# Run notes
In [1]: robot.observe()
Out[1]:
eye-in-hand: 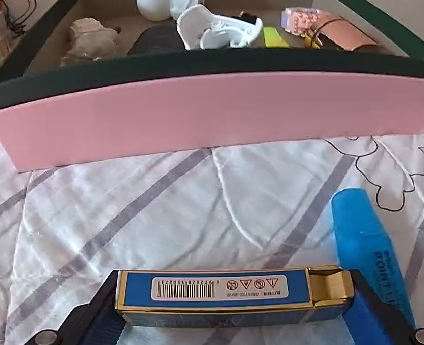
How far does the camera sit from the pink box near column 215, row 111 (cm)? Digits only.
15.7
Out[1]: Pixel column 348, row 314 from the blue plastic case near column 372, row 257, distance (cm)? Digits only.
2.9
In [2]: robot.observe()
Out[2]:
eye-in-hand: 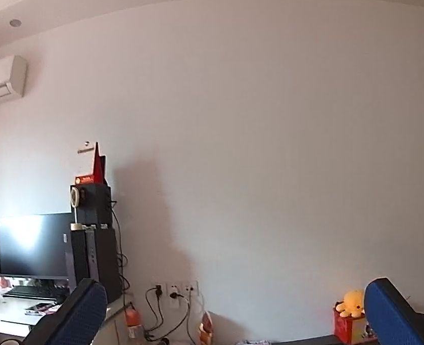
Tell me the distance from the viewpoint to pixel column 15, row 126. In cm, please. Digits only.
188.5
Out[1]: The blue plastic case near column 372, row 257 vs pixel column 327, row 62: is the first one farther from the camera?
no
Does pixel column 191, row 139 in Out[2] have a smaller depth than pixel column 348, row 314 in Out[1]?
no
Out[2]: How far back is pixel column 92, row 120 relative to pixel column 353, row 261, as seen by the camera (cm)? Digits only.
27.2
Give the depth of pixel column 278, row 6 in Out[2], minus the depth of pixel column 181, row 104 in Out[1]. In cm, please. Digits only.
174.9
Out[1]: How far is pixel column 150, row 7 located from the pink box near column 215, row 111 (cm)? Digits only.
19.2
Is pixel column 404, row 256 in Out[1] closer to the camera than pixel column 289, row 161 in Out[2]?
yes
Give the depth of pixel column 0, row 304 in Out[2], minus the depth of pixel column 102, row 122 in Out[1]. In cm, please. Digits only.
110.9
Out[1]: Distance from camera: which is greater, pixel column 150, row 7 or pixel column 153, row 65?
pixel column 150, row 7
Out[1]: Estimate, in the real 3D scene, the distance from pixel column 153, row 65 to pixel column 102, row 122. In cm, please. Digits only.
3.9
